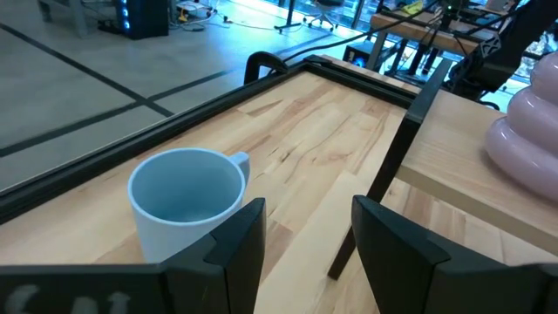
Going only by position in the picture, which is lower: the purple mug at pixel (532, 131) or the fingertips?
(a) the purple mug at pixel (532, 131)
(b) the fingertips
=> b
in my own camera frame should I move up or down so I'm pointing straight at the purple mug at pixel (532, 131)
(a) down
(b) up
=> b
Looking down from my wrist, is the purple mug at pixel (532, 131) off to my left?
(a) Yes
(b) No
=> b
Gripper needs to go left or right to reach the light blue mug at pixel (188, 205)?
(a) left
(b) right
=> a
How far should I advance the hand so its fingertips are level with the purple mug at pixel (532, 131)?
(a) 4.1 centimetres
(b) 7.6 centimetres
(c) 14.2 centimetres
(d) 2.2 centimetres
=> b
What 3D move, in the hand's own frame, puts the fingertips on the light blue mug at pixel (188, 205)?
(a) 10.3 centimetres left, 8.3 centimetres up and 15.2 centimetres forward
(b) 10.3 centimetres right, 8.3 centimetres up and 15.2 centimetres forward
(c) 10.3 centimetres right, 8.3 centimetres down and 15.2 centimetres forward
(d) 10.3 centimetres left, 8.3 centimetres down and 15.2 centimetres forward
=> d
